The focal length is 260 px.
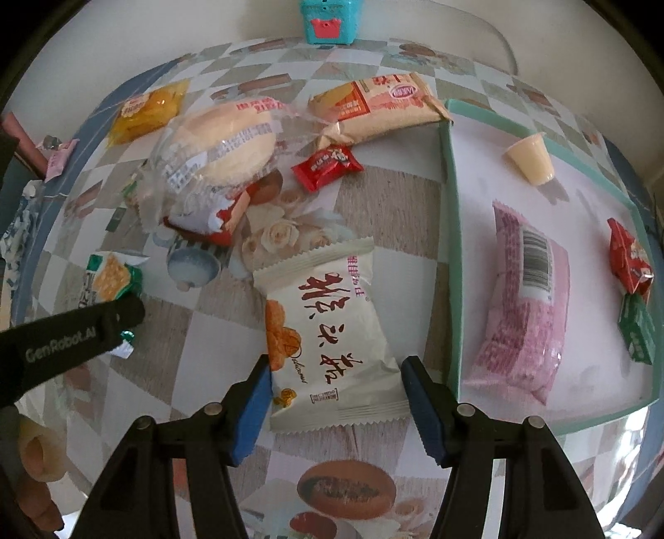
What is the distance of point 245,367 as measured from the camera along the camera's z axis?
125 mm

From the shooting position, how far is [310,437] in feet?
0.378

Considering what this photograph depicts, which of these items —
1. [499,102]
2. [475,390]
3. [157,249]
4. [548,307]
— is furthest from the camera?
[499,102]

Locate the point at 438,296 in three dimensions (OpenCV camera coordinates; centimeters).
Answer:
(5.6, 0.2, 13.4)

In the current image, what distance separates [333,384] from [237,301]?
0.072 meters

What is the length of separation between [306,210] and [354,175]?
0.136 feet

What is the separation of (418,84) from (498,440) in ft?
0.678

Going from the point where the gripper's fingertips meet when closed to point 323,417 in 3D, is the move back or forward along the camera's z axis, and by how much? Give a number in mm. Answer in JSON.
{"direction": "back", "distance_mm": 28}

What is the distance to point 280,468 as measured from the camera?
11.0 cm

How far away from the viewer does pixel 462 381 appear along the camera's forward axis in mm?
119

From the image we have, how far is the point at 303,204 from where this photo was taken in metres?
0.152

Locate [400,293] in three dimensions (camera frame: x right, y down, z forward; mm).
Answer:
(34, 1, 135)

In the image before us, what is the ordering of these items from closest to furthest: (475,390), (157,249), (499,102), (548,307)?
(548,307) < (475,390) < (157,249) < (499,102)

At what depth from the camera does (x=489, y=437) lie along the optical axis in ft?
0.183

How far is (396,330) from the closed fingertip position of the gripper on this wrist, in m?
0.034

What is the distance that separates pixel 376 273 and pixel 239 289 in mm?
77

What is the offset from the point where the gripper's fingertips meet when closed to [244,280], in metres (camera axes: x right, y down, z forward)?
(-0.054, -0.043, 0.010)

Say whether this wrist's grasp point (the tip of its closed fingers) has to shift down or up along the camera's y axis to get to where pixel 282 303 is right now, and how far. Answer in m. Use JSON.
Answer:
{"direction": "up", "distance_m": 0.032}

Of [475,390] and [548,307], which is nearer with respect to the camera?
[548,307]

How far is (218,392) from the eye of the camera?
0.399 ft

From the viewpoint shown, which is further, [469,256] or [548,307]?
[469,256]

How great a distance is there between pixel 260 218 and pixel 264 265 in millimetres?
33

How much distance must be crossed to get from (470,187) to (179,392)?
231mm

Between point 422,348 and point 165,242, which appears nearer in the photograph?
point 422,348

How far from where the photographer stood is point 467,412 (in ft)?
0.224

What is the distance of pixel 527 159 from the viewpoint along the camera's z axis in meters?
0.135

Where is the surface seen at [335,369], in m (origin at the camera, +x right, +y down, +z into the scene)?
(-0.001, 0.033, 0.105)
